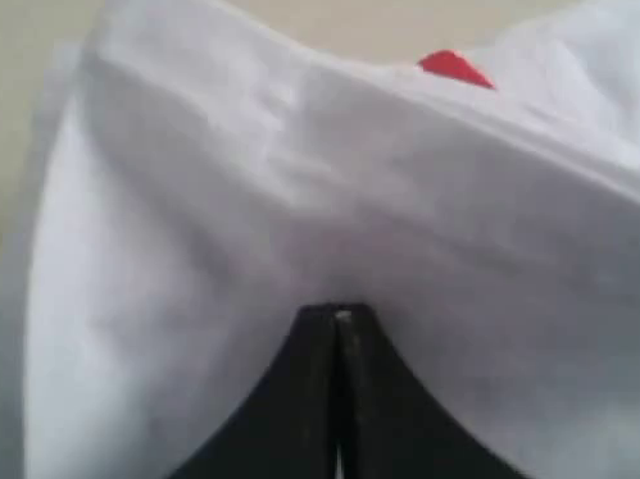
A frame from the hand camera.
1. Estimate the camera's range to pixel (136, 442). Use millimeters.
115 mm
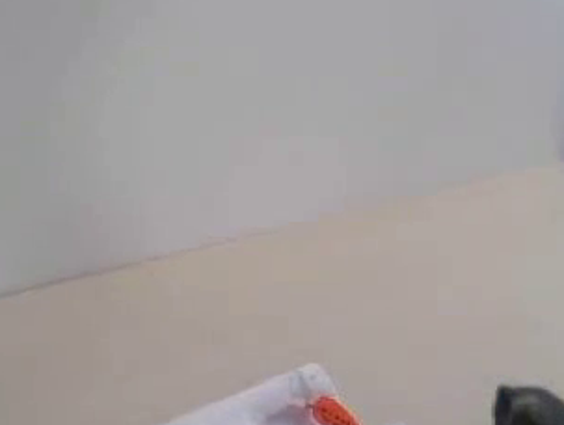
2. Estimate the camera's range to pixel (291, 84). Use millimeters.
826 mm
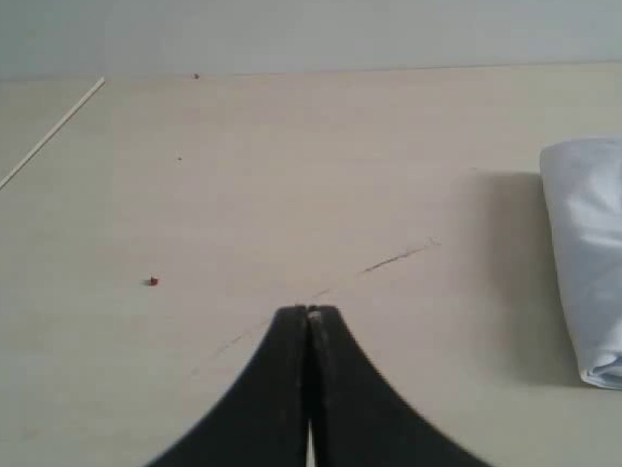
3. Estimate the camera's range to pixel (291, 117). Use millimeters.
572 mm
